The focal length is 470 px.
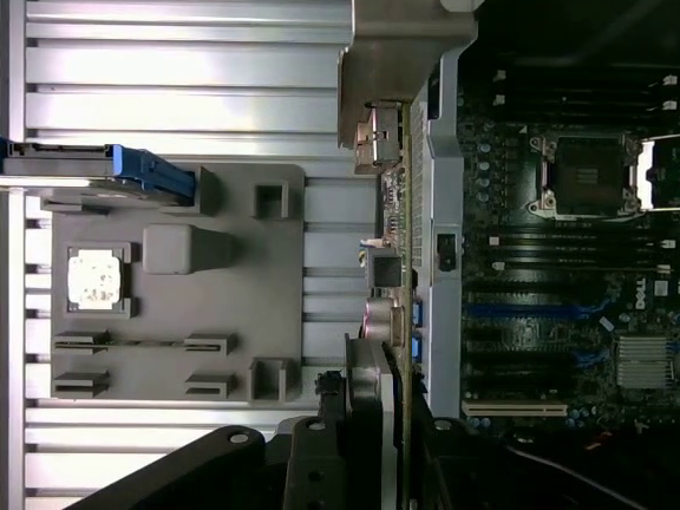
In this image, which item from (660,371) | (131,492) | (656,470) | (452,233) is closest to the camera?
(131,492)

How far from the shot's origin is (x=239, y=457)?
0.311ft

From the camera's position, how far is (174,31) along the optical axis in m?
0.41

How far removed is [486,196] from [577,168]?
0.08m

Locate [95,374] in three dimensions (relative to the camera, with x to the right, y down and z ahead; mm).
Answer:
(-210, 103, 398)

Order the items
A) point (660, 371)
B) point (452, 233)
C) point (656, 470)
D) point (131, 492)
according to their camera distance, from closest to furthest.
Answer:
point (131, 492)
point (452, 233)
point (656, 470)
point (660, 371)

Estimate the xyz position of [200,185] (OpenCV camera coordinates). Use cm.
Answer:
(-11.0, -5.5, 36.7)

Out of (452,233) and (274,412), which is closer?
(452,233)

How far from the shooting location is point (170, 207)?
37.1 centimetres

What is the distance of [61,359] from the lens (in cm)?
40.4

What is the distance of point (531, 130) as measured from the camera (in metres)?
0.39

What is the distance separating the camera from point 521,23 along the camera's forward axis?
318 millimetres

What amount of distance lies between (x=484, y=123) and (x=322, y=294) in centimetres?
20.2

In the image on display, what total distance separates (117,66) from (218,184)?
13.9 centimetres

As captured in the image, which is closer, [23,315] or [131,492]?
[131,492]

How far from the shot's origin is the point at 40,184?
0.26m

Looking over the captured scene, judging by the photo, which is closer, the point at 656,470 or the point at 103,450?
the point at 656,470

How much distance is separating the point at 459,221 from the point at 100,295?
30.6cm

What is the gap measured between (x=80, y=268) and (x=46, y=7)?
9.21 inches

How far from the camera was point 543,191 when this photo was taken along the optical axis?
389mm

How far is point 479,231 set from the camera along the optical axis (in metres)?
0.39

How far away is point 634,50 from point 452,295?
10.87 inches

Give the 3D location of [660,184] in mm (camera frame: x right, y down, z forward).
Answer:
(277, -61, 394)
